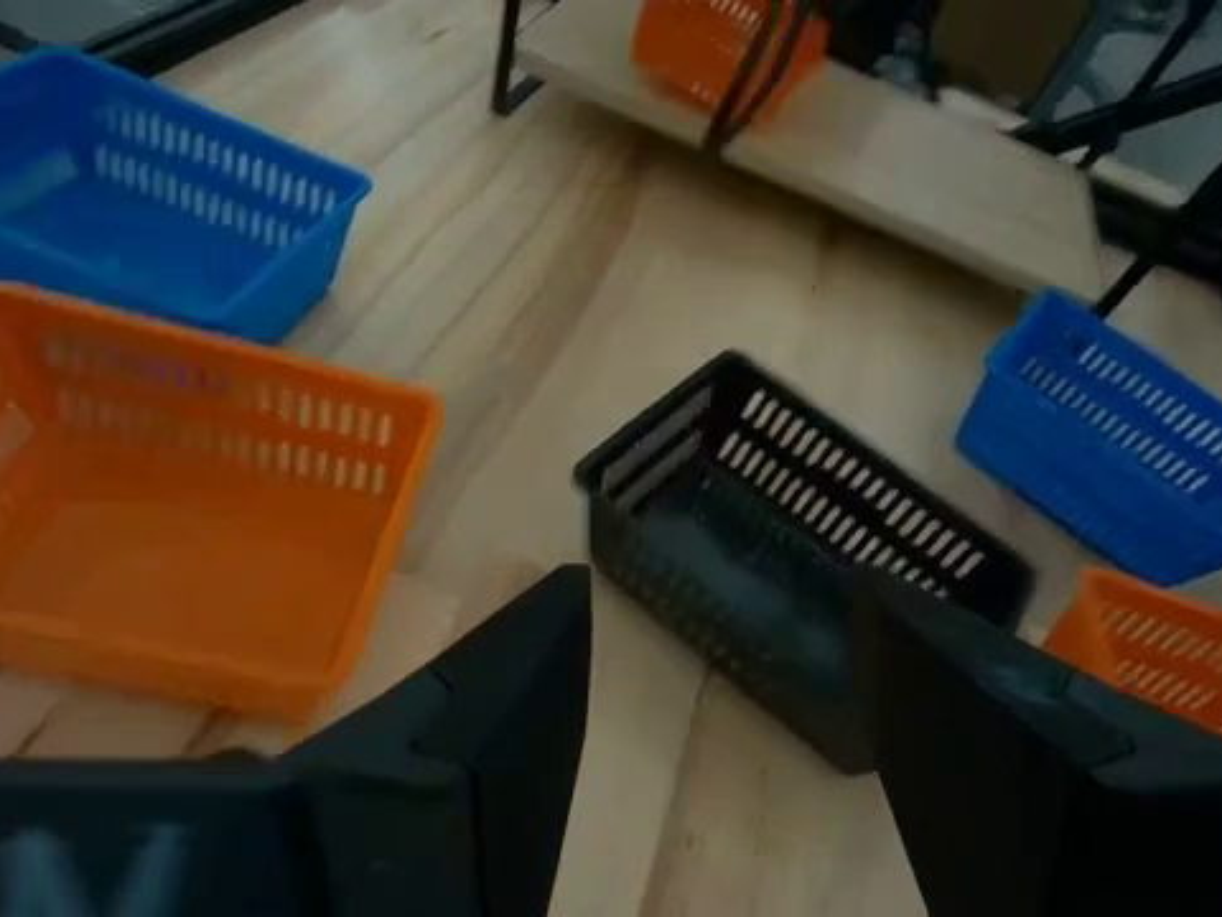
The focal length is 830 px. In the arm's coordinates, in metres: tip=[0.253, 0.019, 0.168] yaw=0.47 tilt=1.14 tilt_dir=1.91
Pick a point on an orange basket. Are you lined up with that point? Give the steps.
Orange basket: pixel (1205, 663)
Spot straight below the gripper: below the picture
Offset right in the picture: about 0.274 m
Offset up in the picture: about 0.119 m
Picture right, in the arm's axes = (cos(yaw), sin(yaw)) = (cos(0.47), sin(0.47)) = (0.892, 0.453)
Picture up, in the arm's axes = (-sin(yaw), cos(yaw)) = (-0.453, 0.892)
Move = offset right * picture right + offset up * picture up = 0.274 * (0.892, 0.453) + 0.119 * (-0.453, 0.892) = (0.191, 0.230) m
New position = tip + move = (0.253, 0.019) + (0.191, 0.230) = (0.444, 0.249) m
Distance to move = sqrt(0.191^2 + 0.230^2) = 0.299 m
Lined up (within 0.02 m)? 0.299 >= 0.02, so no
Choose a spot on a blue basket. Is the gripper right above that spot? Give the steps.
Blue basket: pixel (1047, 421)
Spot straight below the gripper: below the picture
Offset right in the picture: about 0.225 m
Offset up in the picture: about 0.233 m
Picture right, in the arm's axes = (cos(yaw), sin(yaw)) = (cos(0.47), sin(0.47)) = (0.892, 0.453)
Picture up, in the arm's axes = (-sin(yaw), cos(yaw)) = (-0.453, 0.892)
Move = offset right * picture right + offset up * picture up = 0.225 * (0.892, 0.453) + 0.233 * (-0.453, 0.892) = (0.095, 0.310) m
New position = tip + move = (0.253, 0.019) + (0.095, 0.310) = (0.348, 0.329) m
Distance to move = sqrt(0.095^2 + 0.310^2) = 0.324 m
Lined up (within 0.02 m)? 0.324 >= 0.02, so no
